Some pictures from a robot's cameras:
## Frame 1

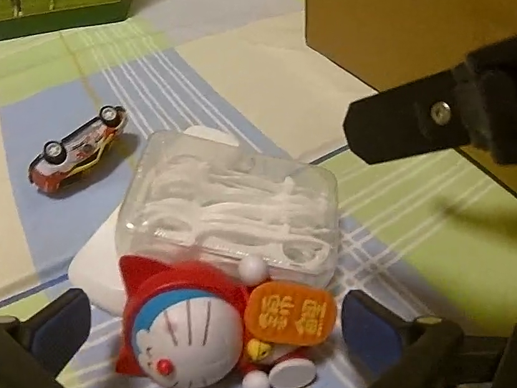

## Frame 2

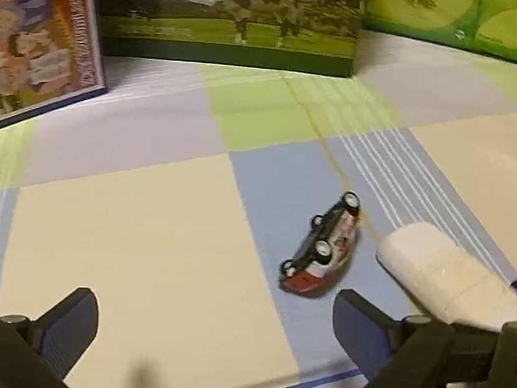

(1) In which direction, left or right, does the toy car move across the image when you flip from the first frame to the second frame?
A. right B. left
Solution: A. right
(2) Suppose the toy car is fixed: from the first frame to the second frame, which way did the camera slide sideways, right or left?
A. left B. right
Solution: A. left
